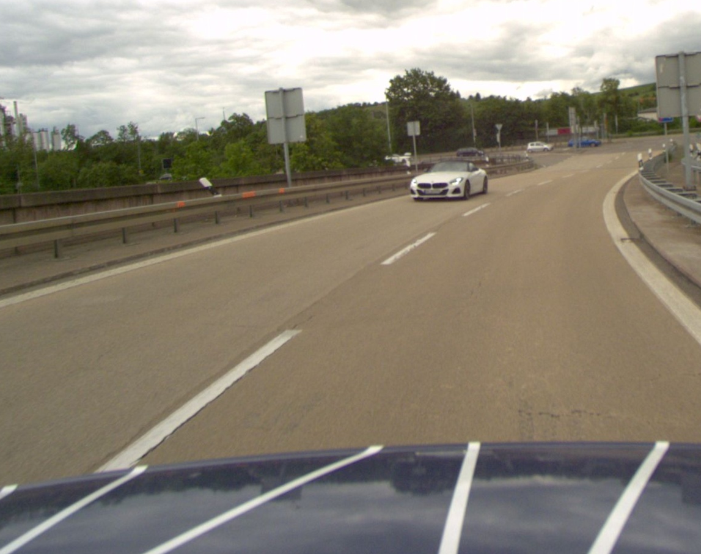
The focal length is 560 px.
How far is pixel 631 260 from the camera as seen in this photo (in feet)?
25.9

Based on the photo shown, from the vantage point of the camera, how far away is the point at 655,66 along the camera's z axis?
475 inches

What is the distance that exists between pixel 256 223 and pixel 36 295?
6481mm

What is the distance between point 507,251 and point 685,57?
777 cm

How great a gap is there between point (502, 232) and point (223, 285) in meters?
5.76

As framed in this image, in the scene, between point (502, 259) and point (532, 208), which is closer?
point (502, 259)

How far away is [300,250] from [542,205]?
8.52 metres

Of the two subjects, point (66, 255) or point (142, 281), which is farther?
point (66, 255)

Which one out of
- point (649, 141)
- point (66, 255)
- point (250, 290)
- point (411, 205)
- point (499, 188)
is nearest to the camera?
point (250, 290)

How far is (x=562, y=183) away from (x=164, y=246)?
60.5ft

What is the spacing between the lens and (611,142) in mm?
70165

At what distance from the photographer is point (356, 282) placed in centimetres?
773

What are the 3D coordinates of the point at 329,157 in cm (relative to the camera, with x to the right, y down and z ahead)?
(-176, -1210, 5709)

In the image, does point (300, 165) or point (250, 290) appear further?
point (300, 165)

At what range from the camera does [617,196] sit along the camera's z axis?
17200 millimetres

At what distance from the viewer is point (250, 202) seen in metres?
13.7

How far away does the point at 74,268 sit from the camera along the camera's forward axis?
9591 mm

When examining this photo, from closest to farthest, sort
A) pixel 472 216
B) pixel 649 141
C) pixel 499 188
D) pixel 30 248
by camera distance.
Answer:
pixel 30 248 → pixel 472 216 → pixel 499 188 → pixel 649 141

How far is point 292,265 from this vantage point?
9156 millimetres

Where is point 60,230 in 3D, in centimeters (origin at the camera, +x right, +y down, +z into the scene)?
(-397, -76, 908)

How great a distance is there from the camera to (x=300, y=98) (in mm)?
16563

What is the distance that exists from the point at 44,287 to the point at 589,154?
188ft

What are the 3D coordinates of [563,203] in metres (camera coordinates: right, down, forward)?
(6.50, -2.12, 16.01)
